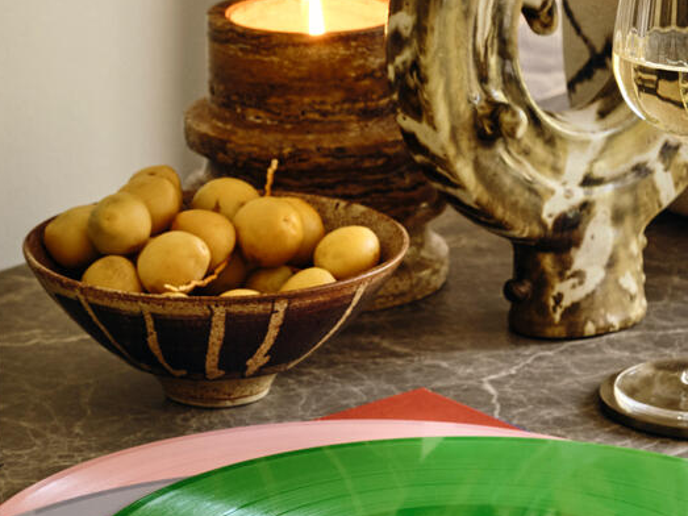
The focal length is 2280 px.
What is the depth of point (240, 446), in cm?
94.3
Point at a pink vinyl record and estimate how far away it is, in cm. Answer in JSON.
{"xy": [216, 453], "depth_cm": 93.7}
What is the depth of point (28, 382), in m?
1.065
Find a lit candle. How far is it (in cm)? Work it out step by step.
Pixel: (316, 115)
Edge pixels: (229, 1), (442, 283)
Size in pixels = sqrt((442 - 229)**2 + (283 - 1)**2) = 353 px
Actual size ~ 17.2 cm
Distance from the camera = focal length * actual size / size in pixels = 2280 * 17.2 / 353 = 111.1 cm
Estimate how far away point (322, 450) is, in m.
0.925
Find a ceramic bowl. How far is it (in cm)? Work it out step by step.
Pixel: (222, 325)
Edge pixels: (91, 336), (393, 270)
Size in pixels = sqrt((393 - 91)**2 + (336 - 270)**2) = 309 px
Actual size ~ 13.1 cm
Distance from the camera = focal length * actual size / size in pixels = 2280 * 13.1 / 309 = 96.7 cm
